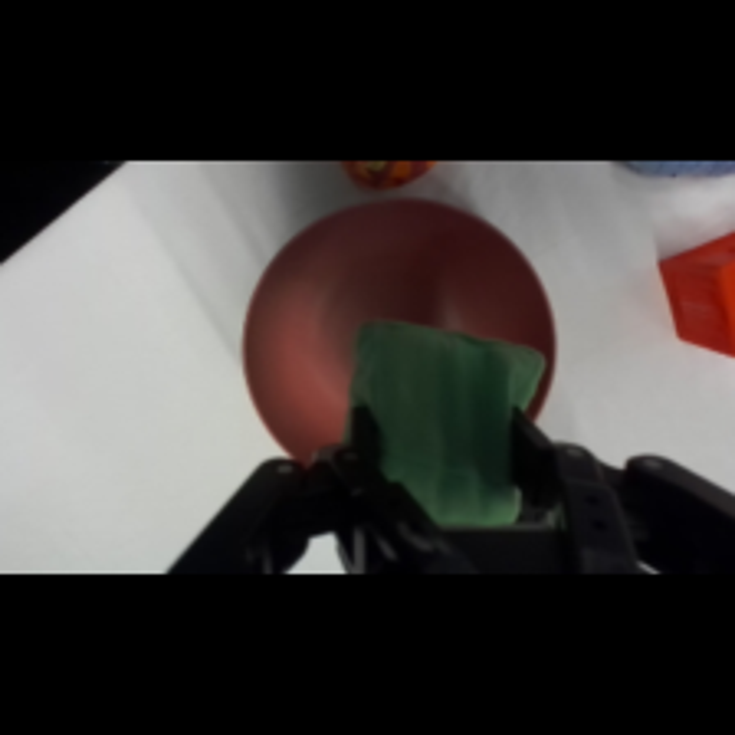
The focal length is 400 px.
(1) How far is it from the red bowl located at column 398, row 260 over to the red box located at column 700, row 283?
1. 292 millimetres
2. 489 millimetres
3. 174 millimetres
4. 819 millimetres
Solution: 3
